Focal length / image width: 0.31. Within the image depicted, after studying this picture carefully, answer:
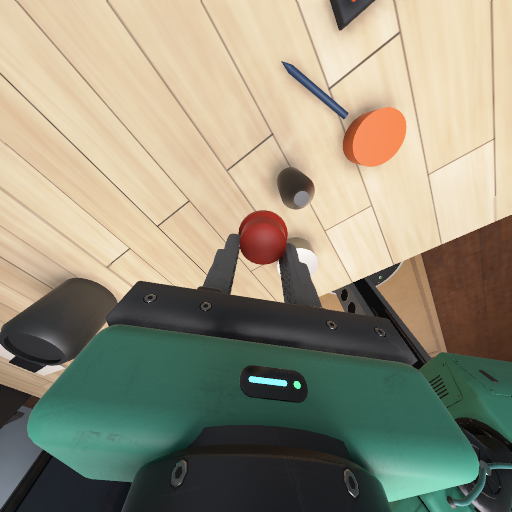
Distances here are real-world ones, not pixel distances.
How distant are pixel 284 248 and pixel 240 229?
0.042 meters

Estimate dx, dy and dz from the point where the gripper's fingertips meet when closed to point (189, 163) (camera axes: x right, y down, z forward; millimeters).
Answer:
(-151, -197, 242)

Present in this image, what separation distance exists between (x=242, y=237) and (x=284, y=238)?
0.108 feet

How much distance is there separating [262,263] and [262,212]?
42mm

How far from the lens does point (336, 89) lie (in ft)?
1.100

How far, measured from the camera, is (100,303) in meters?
0.580

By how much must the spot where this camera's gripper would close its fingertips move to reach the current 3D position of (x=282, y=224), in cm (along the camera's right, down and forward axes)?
(1.8, -2.0, -0.9)

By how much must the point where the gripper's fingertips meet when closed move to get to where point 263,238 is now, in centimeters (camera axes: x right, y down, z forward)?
(0.2, -0.6, -2.3)

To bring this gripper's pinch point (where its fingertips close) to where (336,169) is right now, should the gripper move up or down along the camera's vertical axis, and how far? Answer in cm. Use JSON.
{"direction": "up", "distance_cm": 18.3}

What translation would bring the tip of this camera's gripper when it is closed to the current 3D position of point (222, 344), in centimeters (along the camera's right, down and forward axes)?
(-1.5, 3.5, -10.6)

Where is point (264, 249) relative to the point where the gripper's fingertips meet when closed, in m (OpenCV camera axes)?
(0.003, 0.002, -0.018)

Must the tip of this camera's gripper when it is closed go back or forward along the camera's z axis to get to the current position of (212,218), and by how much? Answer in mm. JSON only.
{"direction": "forward", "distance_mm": 308}

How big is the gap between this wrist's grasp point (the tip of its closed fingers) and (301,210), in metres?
0.328

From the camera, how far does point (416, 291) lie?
1548 millimetres

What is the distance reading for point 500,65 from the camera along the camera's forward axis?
0.313m

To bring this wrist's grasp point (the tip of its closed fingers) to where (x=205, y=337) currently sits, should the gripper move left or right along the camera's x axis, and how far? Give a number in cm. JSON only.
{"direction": "left", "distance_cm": 2.1}

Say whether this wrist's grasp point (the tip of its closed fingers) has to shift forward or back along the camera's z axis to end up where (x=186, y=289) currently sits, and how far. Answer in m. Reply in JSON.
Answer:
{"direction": "back", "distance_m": 0.089}

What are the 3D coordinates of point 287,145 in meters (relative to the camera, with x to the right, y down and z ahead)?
(0.066, -0.230, 0.384)

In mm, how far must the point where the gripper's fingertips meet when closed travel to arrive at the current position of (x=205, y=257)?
402

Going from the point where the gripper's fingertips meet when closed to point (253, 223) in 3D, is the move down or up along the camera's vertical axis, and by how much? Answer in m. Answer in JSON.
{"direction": "up", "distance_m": 0.018}
